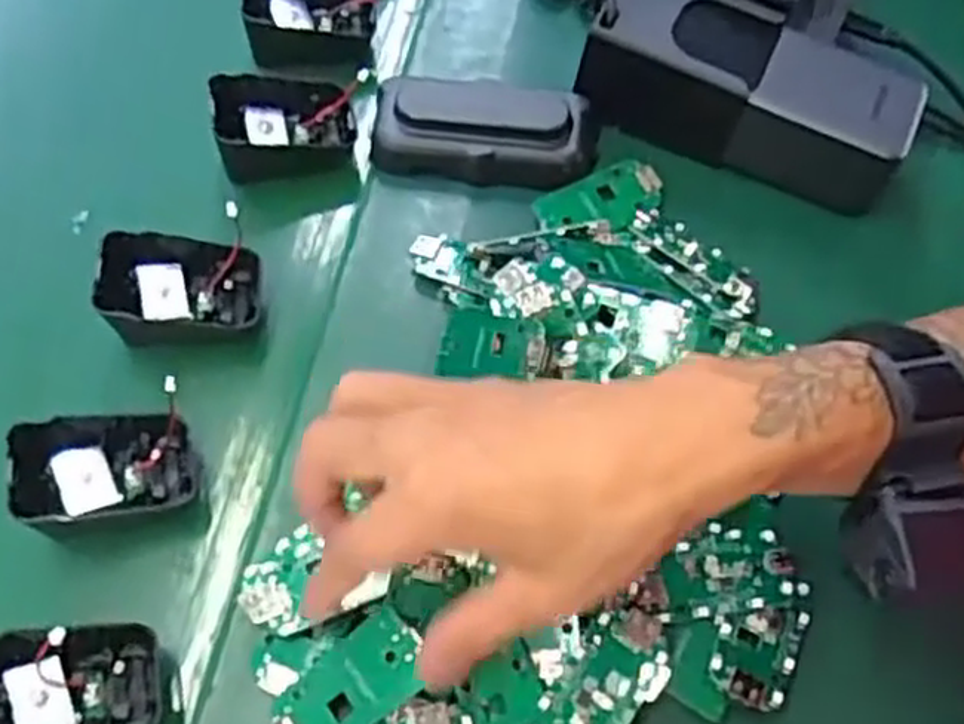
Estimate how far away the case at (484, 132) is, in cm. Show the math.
Opposite edges: (374, 124), (597, 142)
Real span ~ 10.8 cm
Span in the image = sqrt((597 - 374)**2 + (142 - 124)**2) = 224 px
Focal length ~ 1020 px
Distance from the camera = focal length * real span / span in the image = 1020 * 10.8 / 224 = 49.2 cm
